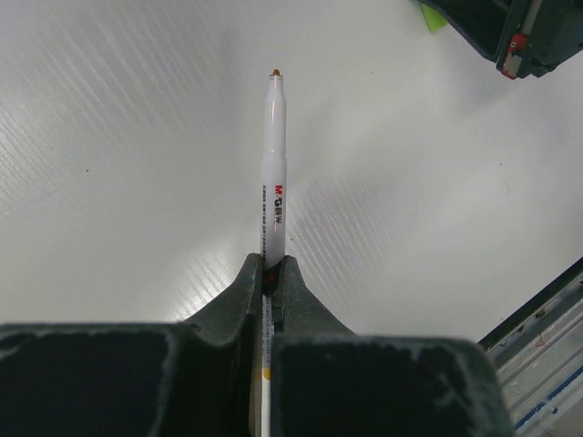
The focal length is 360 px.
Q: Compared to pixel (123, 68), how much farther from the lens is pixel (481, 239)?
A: 8.6 centimetres.
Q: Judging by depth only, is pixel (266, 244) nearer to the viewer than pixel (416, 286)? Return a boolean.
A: True
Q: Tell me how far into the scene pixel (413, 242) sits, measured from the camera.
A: 23.8 centimetres.
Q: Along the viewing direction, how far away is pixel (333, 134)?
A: 20.7 centimetres.
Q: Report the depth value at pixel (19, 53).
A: 15.7 centimetres.
